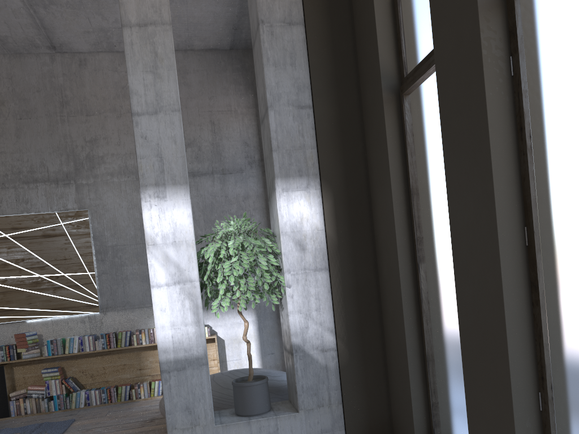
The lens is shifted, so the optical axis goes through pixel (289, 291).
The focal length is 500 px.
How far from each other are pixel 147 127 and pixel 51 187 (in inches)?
150

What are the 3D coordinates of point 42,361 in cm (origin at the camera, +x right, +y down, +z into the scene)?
(-358, 101, 719)

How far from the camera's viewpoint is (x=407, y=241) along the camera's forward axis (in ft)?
13.2

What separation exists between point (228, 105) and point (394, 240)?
4683 millimetres

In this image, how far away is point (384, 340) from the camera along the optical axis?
4.51 metres

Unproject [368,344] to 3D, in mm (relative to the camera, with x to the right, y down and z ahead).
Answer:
(717, 480, 4508)

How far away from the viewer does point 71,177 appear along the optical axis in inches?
285

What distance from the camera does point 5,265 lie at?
702 centimetres

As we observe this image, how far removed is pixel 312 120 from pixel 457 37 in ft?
5.66

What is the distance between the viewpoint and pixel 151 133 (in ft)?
13.6

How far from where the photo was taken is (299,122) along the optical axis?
4366mm

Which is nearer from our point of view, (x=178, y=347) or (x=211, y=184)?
(x=178, y=347)

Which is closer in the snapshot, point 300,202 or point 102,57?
point 300,202

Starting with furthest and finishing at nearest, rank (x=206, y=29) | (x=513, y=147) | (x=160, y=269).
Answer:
(x=206, y=29), (x=160, y=269), (x=513, y=147)

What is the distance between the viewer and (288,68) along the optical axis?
14.2ft

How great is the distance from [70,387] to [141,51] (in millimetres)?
4798

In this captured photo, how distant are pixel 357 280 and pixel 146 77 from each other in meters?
2.49

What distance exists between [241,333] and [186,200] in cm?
378

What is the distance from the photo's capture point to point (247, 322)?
183 inches

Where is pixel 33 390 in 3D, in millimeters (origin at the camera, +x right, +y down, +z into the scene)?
(-3562, 1370, 6888)

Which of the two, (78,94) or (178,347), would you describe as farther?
(78,94)

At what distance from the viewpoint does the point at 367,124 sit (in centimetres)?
436

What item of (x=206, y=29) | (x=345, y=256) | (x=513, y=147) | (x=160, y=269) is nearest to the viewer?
(x=513, y=147)
